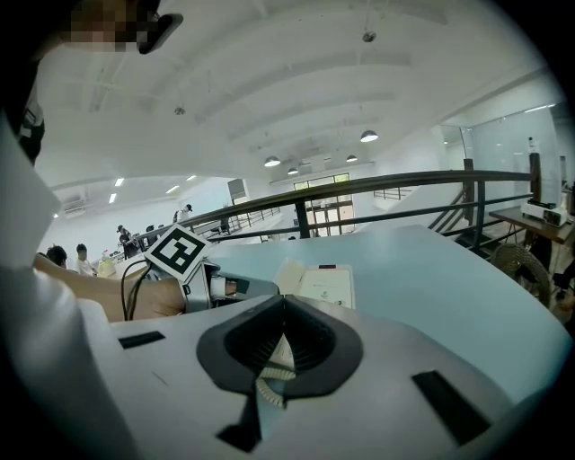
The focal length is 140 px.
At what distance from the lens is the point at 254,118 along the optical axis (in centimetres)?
362.1

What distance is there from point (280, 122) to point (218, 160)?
262.1 cm

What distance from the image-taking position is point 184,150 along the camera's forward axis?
3146mm

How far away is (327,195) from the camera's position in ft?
2.573

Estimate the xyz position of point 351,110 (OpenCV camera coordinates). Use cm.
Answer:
(225.9, -406.1, 358.4)

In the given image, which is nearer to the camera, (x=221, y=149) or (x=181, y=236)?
(x=181, y=236)

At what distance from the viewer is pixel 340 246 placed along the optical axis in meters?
0.596

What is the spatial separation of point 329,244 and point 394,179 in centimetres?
55.5

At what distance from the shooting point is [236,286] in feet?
0.577

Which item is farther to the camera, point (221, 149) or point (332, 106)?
point (221, 149)

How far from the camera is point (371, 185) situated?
0.688 meters

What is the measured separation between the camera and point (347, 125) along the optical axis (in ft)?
14.436

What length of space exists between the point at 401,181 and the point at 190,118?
188.86 inches

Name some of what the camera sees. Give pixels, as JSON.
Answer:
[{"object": "telephone", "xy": [325, 287]}, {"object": "coiled cord", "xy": [269, 374]}]

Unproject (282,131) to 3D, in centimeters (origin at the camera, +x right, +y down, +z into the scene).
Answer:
(-17.0, -372.6, 462.7)

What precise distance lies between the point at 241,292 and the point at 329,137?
6.799 meters

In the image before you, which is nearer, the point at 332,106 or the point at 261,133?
the point at 332,106

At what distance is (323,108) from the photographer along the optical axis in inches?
139.45
